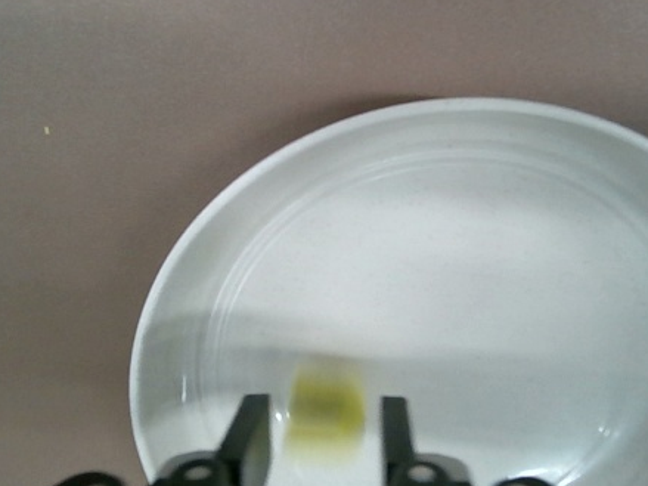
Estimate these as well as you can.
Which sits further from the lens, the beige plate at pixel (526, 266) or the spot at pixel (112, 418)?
spot at pixel (112, 418)
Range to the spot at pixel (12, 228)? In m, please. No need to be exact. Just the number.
0.19
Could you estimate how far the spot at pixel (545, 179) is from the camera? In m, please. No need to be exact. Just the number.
0.16
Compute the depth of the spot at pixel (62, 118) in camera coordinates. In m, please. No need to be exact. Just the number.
0.18
